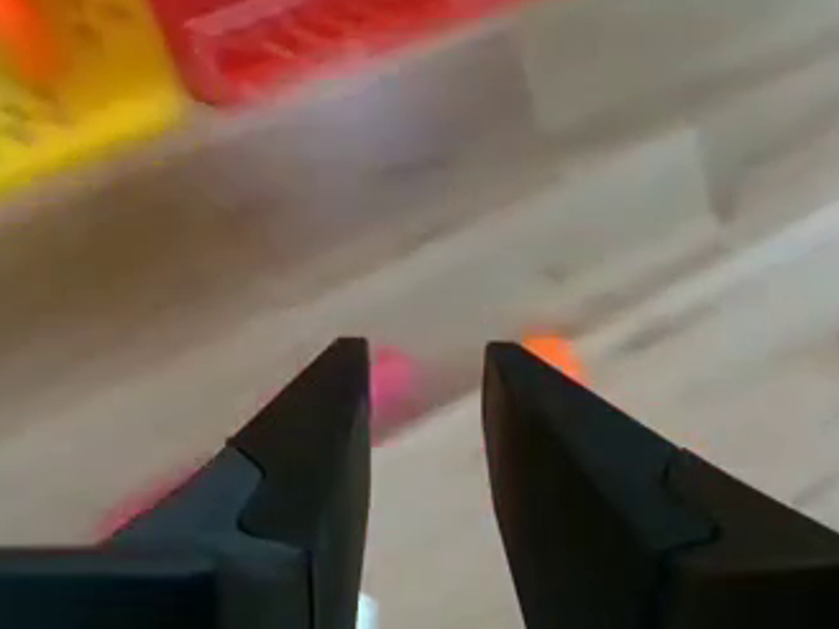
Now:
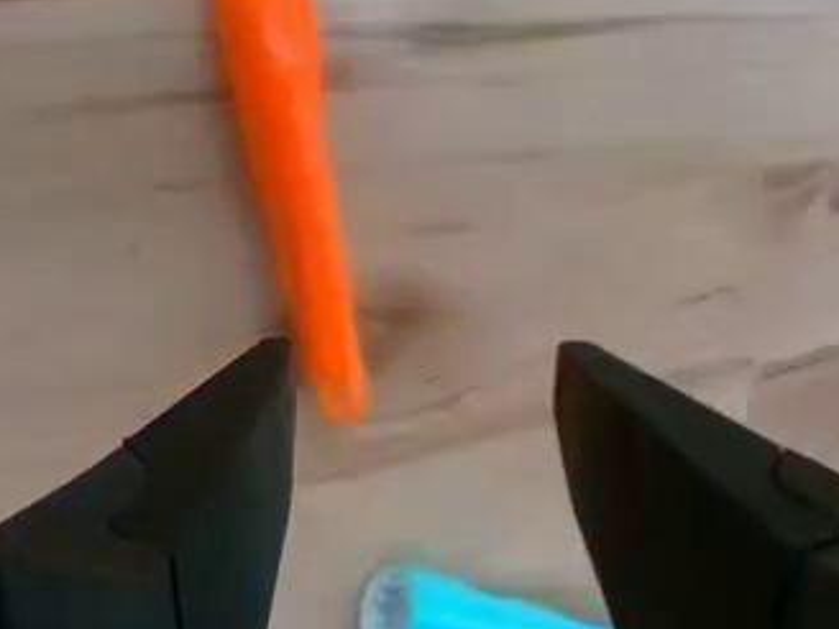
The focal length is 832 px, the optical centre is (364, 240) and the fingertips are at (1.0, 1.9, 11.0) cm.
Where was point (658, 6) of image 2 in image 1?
[750, 273]
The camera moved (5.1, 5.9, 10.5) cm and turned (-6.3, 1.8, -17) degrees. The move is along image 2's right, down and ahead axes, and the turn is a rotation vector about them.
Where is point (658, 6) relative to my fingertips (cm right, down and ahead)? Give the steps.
Match in image 1: (750, 273)
Lens distortion: small
Without the rotation = (750, 273) rotated by (6.3, -1.8, 17) degrees = (704, 289)
Disparity in y = 289 − 6 = 283 px
Pixels from centre = 289 − 240 = 49 px
Depth = (focal length × move down − pixels from centre × move ahead) ÷ disparity = (832 × 5.9 − 49 × 10.5) ÷ 283 = (4908.8 − 514.5) ÷ 283 = 4394.3 ÷ 283 = 15.5 cm
Right of the camera = (x − centre x) × depth ÷ focal length = (658 − 364) × 15.5 ÷ 832 = 5.5 cm
Down from the camera = (y − centre y) × depth ÷ focal length = (6 − 240) × 15.5 ÷ 832 = -4.4 cm
From the fingertips = (right, down, depth) − fingertips = (5.5, -4.4, 15.5) − (1.0, 1.9, 11.0) = (4.5, -6.3, 4.5) cm
Between the fingers? no
